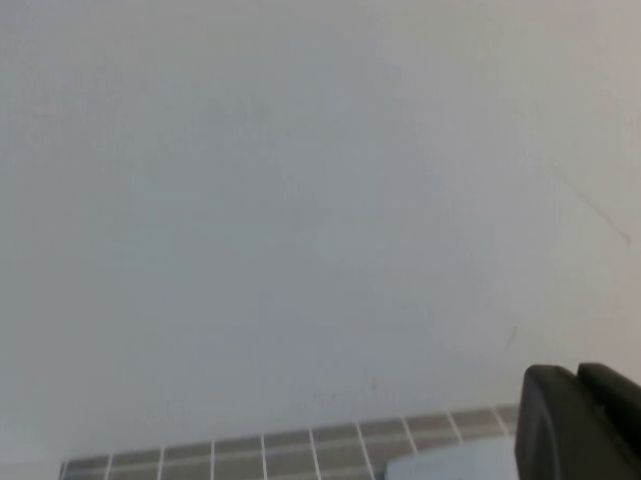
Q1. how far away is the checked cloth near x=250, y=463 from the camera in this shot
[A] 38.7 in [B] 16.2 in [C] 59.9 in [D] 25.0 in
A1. [D] 25.0 in

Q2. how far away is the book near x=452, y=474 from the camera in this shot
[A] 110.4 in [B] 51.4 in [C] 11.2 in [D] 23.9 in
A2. [D] 23.9 in

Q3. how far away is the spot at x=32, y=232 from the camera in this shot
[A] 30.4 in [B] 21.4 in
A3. [B] 21.4 in

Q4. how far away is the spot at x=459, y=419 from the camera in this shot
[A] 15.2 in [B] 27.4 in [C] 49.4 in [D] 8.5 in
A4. [B] 27.4 in

